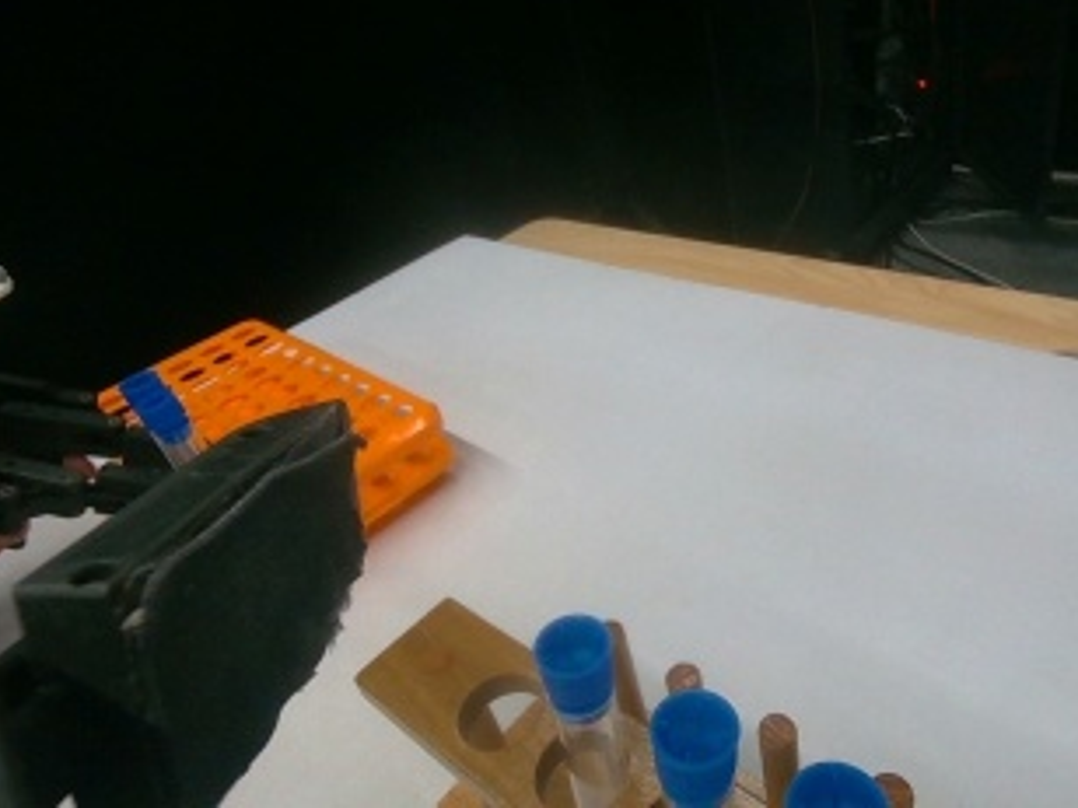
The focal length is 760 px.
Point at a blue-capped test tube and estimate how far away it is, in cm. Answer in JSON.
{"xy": [575, 645], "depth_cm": 16.4}
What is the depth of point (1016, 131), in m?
1.666
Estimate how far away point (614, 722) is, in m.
0.168
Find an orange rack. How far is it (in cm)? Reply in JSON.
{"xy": [246, 376], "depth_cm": 48.1}
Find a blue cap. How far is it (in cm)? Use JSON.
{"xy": [694, 718], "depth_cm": 14.1}
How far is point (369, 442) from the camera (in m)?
0.386
